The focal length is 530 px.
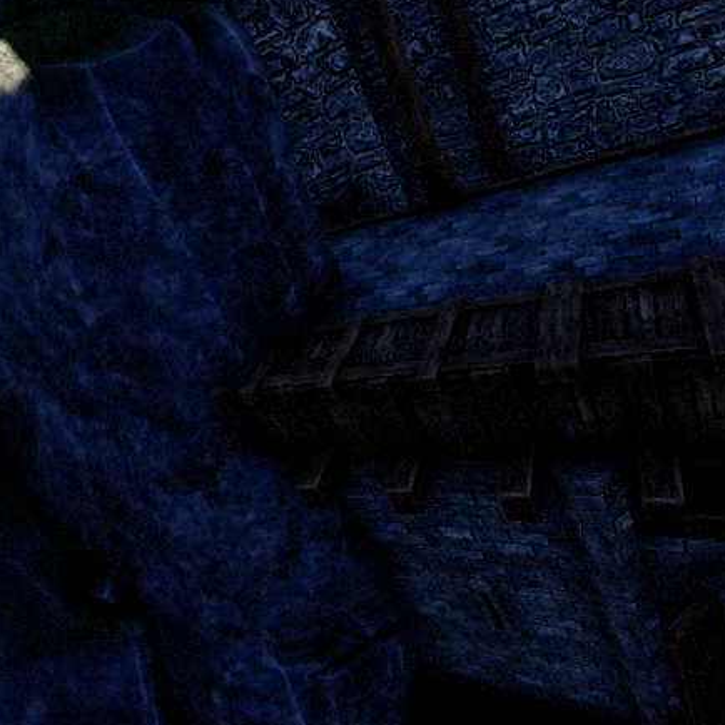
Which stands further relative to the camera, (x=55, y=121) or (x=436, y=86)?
(x=436, y=86)

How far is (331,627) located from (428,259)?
4.72 metres

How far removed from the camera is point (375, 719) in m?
7.51

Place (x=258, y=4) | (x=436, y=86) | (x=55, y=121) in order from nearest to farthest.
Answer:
(x=55, y=121), (x=258, y=4), (x=436, y=86)

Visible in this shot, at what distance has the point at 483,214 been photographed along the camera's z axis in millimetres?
6627

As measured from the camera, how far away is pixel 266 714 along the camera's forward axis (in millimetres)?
6944

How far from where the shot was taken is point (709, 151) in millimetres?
5600

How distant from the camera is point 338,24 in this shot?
9.24 m

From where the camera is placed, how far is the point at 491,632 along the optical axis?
7011 millimetres

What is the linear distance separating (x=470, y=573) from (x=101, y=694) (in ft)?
15.8

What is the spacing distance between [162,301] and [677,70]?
335 inches

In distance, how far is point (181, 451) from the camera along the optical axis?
6182 mm

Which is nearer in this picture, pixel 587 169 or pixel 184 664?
pixel 587 169

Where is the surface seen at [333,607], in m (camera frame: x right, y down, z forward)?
(-0.37, 2.90, 6.77)

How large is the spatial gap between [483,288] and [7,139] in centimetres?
551

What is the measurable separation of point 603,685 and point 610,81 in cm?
866

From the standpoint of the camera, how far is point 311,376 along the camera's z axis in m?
5.15

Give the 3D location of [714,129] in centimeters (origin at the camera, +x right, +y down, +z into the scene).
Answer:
(381, -255, 578)

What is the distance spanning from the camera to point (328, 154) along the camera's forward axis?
9173mm

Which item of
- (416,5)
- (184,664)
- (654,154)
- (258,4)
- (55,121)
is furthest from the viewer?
(416,5)

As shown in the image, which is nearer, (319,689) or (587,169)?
(587,169)

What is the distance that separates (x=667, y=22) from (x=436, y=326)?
6883mm

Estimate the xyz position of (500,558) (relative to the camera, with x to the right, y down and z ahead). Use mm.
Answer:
(1425, 2010, 5918)
